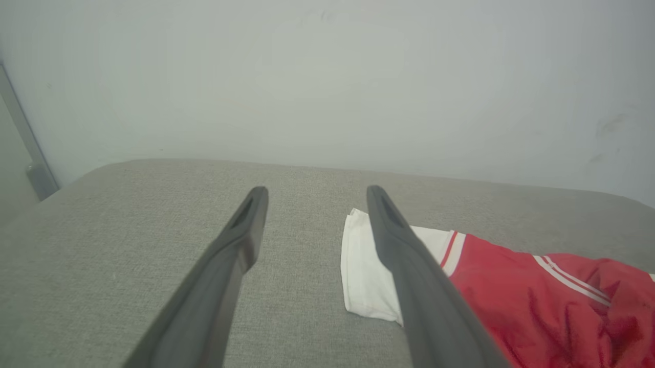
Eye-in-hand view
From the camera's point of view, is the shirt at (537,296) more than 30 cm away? no
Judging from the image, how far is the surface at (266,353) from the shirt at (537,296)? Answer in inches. About 8 in apart.
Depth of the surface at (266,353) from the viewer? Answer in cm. Approximately 18 cm.
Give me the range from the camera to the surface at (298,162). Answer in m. Its depth is about 0.63 m.
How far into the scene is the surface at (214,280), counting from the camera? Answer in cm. 7 cm or so.
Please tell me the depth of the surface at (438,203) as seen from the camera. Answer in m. About 0.38 m from the camera.
